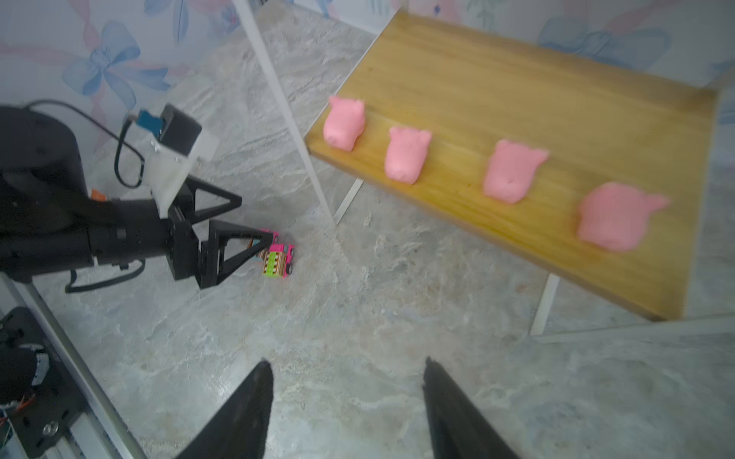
Looking at a transparency of this image from its reverse side, is the pink pig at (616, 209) to the right or left? left
After spinning the image half a turn, is the pink pig on the right-hand side? no
